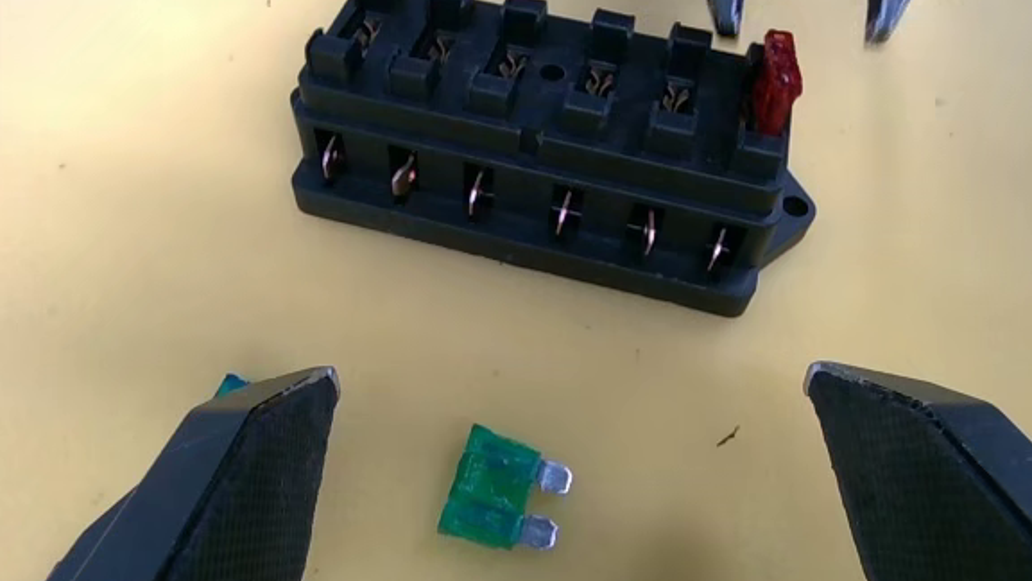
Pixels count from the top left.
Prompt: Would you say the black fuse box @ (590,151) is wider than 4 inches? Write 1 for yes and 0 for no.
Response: 0

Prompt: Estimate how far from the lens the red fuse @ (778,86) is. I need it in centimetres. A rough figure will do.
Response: About 12 centimetres

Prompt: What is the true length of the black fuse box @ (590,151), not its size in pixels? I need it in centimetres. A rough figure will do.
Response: About 10 centimetres

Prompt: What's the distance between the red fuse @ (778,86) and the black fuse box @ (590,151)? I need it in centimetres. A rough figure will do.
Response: About 3 centimetres

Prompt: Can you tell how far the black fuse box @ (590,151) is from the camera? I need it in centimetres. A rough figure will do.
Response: About 12 centimetres

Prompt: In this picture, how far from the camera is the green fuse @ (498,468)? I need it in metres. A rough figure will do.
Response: About 0.11 metres

